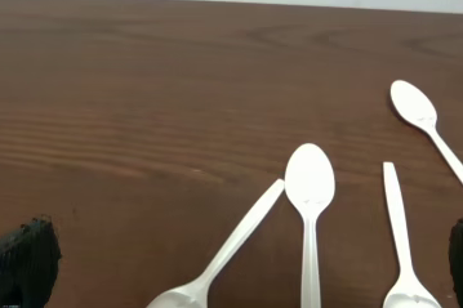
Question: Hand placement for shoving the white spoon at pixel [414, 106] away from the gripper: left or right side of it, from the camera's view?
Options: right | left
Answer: left

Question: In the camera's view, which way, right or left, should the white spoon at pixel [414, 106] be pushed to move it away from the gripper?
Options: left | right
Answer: right

